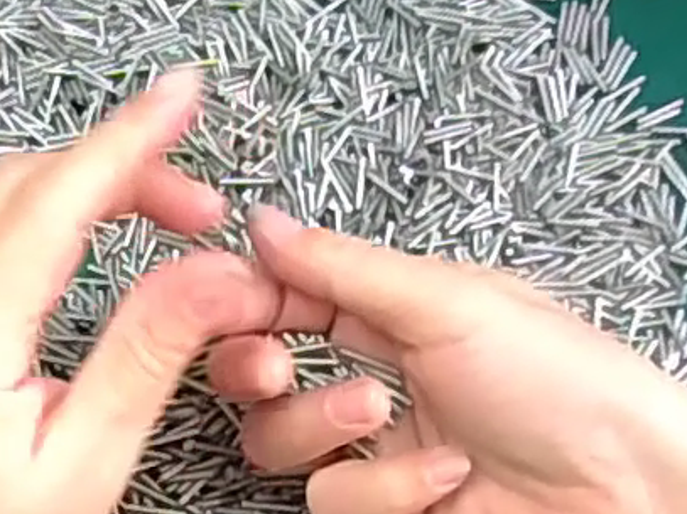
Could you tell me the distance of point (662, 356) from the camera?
0.339 metres

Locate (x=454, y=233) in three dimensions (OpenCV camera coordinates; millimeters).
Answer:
(33, -7, 341)

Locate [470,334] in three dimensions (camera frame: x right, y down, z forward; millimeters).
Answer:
(27, 18, 243)

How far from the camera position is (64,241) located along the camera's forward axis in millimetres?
208

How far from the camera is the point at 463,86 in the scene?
370 mm

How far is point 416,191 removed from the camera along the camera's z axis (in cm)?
34.7

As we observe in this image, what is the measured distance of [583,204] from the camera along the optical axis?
35.7 cm

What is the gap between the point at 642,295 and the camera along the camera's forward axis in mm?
346

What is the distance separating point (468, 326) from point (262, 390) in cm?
4.9

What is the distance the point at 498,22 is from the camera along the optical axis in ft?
1.265

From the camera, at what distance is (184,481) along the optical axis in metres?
0.296

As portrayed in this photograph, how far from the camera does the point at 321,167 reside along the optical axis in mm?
352

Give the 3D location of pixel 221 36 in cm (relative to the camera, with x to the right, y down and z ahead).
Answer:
(-4.5, -7.9, 37.7)
